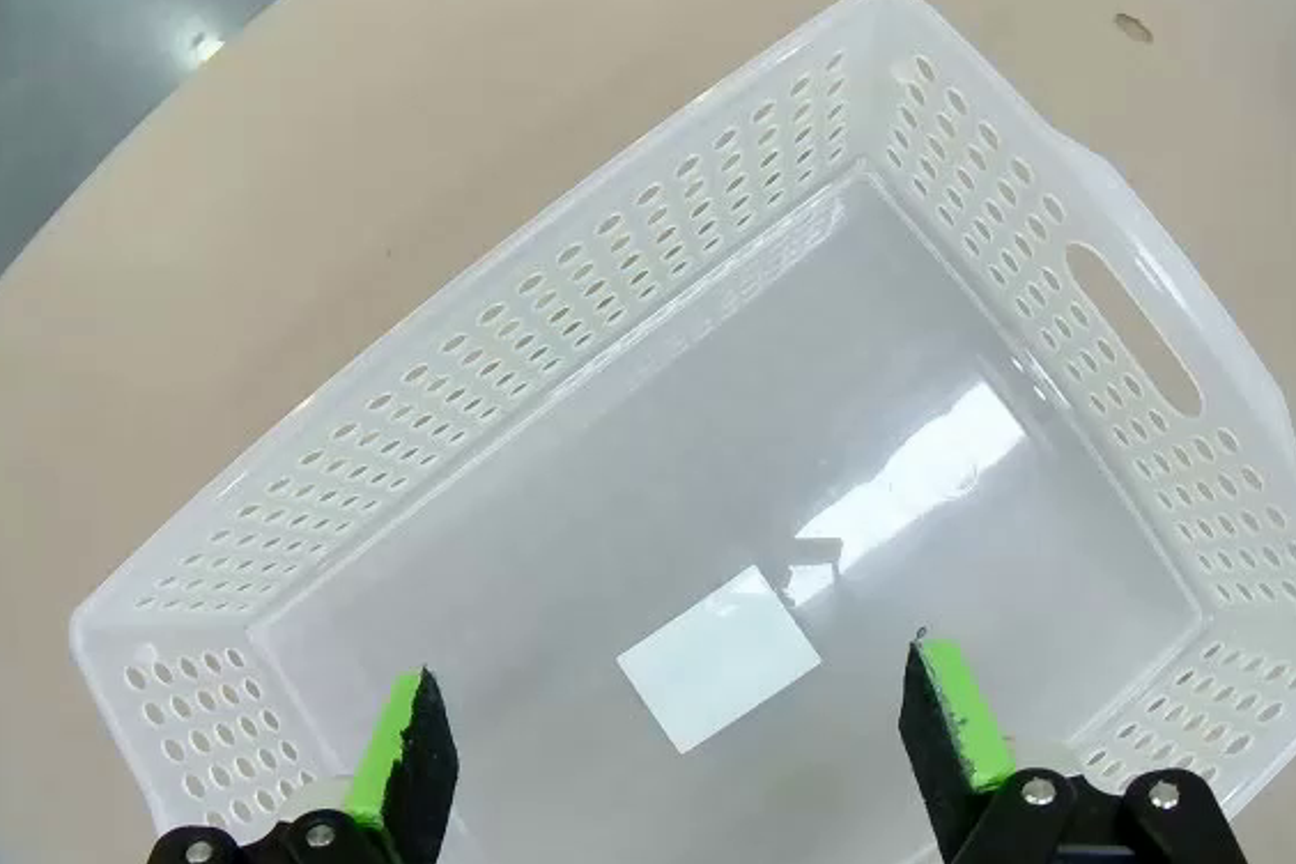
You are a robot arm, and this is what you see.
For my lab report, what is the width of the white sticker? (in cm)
about 3.5 cm
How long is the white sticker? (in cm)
about 5.0 cm
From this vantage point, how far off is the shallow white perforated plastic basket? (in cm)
about 24.5 cm
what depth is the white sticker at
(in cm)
about 23.7 cm
